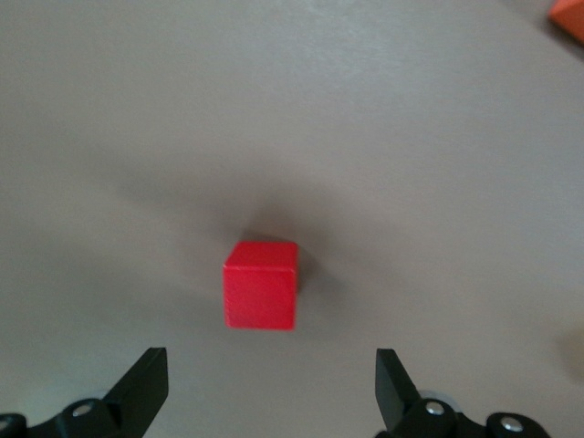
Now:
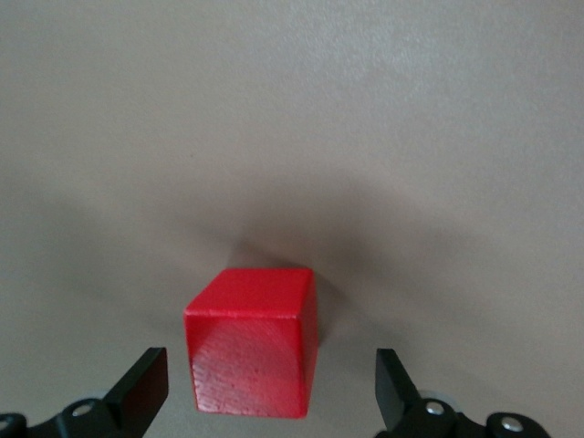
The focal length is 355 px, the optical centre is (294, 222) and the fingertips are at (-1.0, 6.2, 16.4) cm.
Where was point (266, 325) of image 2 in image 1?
[272, 275]
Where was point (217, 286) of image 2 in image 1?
[239, 252]
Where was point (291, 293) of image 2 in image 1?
[286, 257]
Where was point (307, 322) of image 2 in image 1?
[295, 275]
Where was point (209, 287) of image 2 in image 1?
[234, 252]
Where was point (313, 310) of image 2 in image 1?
[297, 269]
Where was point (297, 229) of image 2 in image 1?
[288, 218]
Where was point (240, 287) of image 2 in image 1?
[254, 253]
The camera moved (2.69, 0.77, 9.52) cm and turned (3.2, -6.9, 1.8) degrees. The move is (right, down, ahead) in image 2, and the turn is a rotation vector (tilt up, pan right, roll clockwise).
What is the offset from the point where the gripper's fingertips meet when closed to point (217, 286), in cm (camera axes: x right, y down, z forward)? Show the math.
Match in image 1: (239, 252)
Lens distortion: small
With the camera's turn undone = (239, 252) rotated by (-3.2, 6.9, -1.8) degrees = (283, 273)
Shift in x = 283 - 217 = 66 px
Pixels from centre = 283 - 294 = -11 px
Depth = (focal length * move right - pixels from centre * move ahead) / shift = (355 * 2.69 - (-11) * 9.52) / 66 = (954.95 - (-104.72)) / 66 = 1059.67 / 66 = 16.1 cm
Right of the camera = (x - centre x) * depth / focal length = (217 - 294) * 16.1 / 355 = -3.5 cm
Down from the camera = (y - centre y) * depth / focal length = (286 - 222) * 16.1 / 355 = 2.9 cm
Offset = (right, down, depth) - fingertips = (-3.5, 2.9, 16.1) - (-1.0, 6.2, 16.4) = (-2.5, -3.3, -0.3) cm
Between the fingers? no
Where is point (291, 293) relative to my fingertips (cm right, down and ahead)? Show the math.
Match in image 1: (286, 257)
Lens distortion: small
With the camera's turn undone = (286, 257) rotated by (-3.2, 6.9, -1.8) degrees = (330, 277)
Shift in x = 330 - 291 = 39 px
Pixels from centre = 330 - 294 = 36 px
Depth = (focal length * move right - pixels from centre * move ahead) / shift = (355 * 2.69 - 36 * 9.52) / 39 = (954.95 - 342.72) / 39 = 612.23 / 39 = 15.7 cm
Right of the camera = (x - centre x) * depth / focal length = (291 - 294) * 15.7 / 355 = -0.1 cm
Down from the camera = (y - centre y) * depth / focal length = (293 - 222) * 15.7 / 355 = 3.1 cm
Offset = (right, down, depth) - fingertips = (-0.1, 3.1, 15.7) - (-1.0, 6.2, 16.4) = (0.9, -3.1, -0.7) cm
Between the fingers? no
